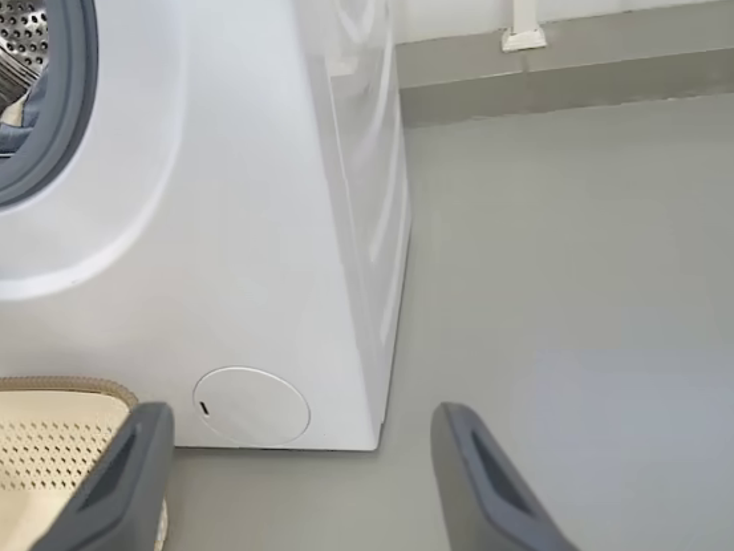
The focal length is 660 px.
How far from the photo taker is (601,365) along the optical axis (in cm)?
62.3

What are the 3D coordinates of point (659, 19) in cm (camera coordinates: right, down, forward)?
(45.3, -39.9, 108.7)

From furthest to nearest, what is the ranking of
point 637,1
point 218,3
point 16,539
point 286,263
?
1. point 637,1
2. point 16,539
3. point 286,263
4. point 218,3

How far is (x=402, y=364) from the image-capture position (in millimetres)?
664

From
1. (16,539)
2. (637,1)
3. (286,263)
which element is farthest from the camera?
(637,1)

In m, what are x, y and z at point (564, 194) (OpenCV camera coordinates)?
(0.251, -0.102, 0.876)

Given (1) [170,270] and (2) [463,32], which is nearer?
(1) [170,270]

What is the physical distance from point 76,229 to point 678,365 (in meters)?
0.529

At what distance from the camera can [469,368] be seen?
0.646 m

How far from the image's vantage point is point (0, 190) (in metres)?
0.462

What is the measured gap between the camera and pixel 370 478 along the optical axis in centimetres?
55.0

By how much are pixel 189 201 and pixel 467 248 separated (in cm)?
46.0

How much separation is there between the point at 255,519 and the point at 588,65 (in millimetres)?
812

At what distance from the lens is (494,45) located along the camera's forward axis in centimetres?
107.6

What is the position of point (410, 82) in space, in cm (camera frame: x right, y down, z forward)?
(6.5, -29.1, 101.7)

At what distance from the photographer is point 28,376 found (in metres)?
0.557

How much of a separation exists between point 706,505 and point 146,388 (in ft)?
1.463

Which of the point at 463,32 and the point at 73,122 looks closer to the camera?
the point at 73,122

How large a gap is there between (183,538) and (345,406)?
0.591 ft

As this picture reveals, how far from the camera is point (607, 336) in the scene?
0.656 metres

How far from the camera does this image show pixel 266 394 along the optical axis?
533 millimetres

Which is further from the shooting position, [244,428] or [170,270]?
[244,428]

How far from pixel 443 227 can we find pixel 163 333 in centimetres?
45.1
